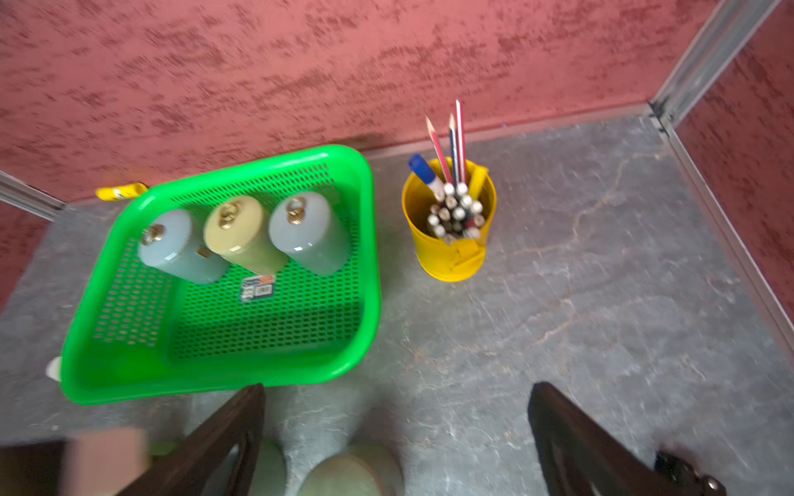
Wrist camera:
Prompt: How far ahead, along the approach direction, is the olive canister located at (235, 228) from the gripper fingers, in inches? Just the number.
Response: 9.9

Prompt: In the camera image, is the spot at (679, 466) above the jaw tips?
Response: no

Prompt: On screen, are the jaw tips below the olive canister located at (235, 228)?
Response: yes

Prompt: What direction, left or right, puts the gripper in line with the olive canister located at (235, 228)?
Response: left

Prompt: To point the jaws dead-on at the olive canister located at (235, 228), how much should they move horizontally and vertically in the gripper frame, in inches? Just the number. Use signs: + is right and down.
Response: [-7.7, 2.0]

